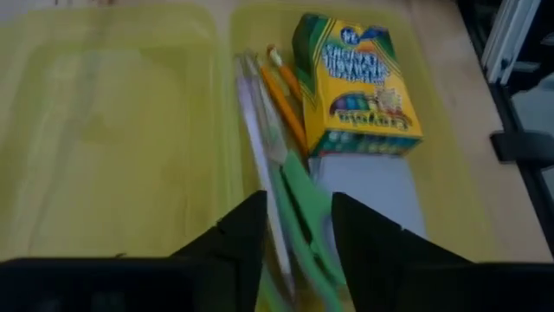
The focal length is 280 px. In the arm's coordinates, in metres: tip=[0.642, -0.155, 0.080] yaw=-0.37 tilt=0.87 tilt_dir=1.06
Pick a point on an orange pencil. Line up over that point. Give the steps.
Orange pencil: at (282, 101)
Where the gripper would land: (283, 236)
Offset right in the picture ≈ -0.001 m
Offset up in the picture ≈ 0.091 m
Picture right, in the arm's axes = (cos(yaw), sin(yaw)) = (cos(-0.37), sin(-0.37)) = (0.932, -0.362)
Picture up, in the arm's axes = (-sin(yaw), cos(yaw)) = (0.362, 0.932)
Move = offset right · picture right + offset up · picture up = -0.001 · (0.932, -0.362) + 0.091 · (0.362, 0.932) = (0.032, 0.085) m
Target = tip + move = (0.642, -0.155) + (0.032, 0.085) = (0.674, -0.070) m
Length of the move = √(0.032² + 0.085²) = 0.091 m
Lined up before the move (within 0.02 m)? 0.091 ≥ 0.02, so no
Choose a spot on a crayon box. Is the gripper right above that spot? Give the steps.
Crayon box: at (359, 82)
Where the gripper would land: (283, 236)
Offset right in the picture ≈ 0.049 m
Offset up in the picture ≈ 0.100 m
Picture right, in the arm's axes = (cos(yaw), sin(yaw)) = (cos(-0.37), sin(-0.37)) = (0.932, -0.362)
Picture up, in the arm's axes = (-sin(yaw), cos(yaw)) = (0.362, 0.932)
Move = offset right · picture right + offset up · picture up = 0.049 · (0.932, -0.362) + 0.100 · (0.362, 0.932) = (0.082, 0.075) m
Target = tip + move = (0.642, -0.155) + (0.082, 0.075) = (0.724, -0.080) m
Length of the move = √(0.082² + 0.075²) = 0.111 m
Lined up (within 0.02 m)? 0.111 ≥ 0.02, so no
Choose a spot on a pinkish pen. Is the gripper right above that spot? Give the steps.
Pinkish pen: at (253, 122)
Where the gripper would land: (283, 236)
Offset right in the picture ≈ -0.020 m
Offset up in the picture ≈ 0.068 m
Picture right, in the arm's axes = (cos(yaw), sin(yaw)) = (cos(-0.37), sin(-0.37)) = (0.932, -0.362)
Picture up, in the arm's axes = (-sin(yaw), cos(yaw)) = (0.362, 0.932)
Move = offset right · picture right + offset up · picture up = -0.020 · (0.932, -0.362) + 0.068 · (0.362, 0.932) = (0.006, 0.071) m
Target = tip + move = (0.642, -0.155) + (0.006, 0.071) = (0.648, -0.084) m
Length of the move = √(0.006² + 0.071²) = 0.071 m
Lined up (within 0.02 m)? 0.071 ≥ 0.02, so no
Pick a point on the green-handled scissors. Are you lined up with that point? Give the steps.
Green-handled scissors: at (303, 208)
Where the gripper would land: (283, 236)
Offset right in the picture ≈ 0.011 m
Offset up in the picture ≈ 0.016 m
Picture right, in the arm's axes = (cos(yaw), sin(yaw)) = (cos(-0.37), sin(-0.37)) = (0.932, -0.362)
Picture up, in the arm's axes = (-sin(yaw), cos(yaw)) = (0.362, 0.932)
Move = offset right · picture right + offset up · picture up = 0.011 · (0.932, -0.362) + 0.016 · (0.362, 0.932) = (0.016, 0.011) m
Target = tip + move = (0.642, -0.155) + (0.016, 0.011) = (0.658, -0.144) m
Length of the move = √(0.016² + 0.011²) = 0.019 m
Lined up (within 0.02 m)? 0.019 < 0.02, so yes
